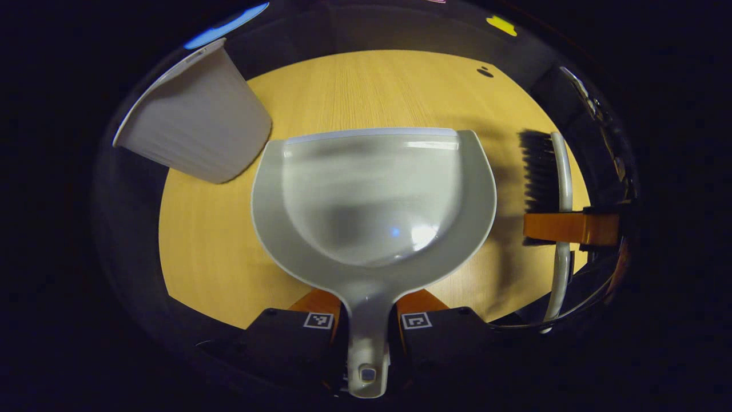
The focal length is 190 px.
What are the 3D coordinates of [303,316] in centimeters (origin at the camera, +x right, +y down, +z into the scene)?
(-3.1, 6.1, 7.2)

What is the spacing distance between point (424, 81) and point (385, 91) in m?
0.067

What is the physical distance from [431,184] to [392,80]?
7.13 inches

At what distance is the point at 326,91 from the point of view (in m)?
0.195

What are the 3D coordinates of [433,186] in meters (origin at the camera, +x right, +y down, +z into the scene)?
(0.058, -0.022, 0.149)

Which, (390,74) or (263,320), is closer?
(263,320)

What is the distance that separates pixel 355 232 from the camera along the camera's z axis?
0.492ft

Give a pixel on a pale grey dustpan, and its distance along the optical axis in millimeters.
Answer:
(372, 200), 152 millimeters

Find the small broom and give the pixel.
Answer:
(557, 171)

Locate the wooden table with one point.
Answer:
[217, 240]

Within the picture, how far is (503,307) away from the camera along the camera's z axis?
135mm

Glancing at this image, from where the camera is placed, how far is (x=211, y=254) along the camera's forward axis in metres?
0.169

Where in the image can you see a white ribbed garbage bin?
(195, 129)

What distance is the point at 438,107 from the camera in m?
0.179

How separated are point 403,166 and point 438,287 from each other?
13.1 centimetres

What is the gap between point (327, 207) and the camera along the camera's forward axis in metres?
0.153

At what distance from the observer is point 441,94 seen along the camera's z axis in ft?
0.599

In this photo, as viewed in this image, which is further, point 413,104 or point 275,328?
point 413,104

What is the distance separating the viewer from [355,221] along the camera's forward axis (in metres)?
0.151

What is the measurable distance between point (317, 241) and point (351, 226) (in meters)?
0.033
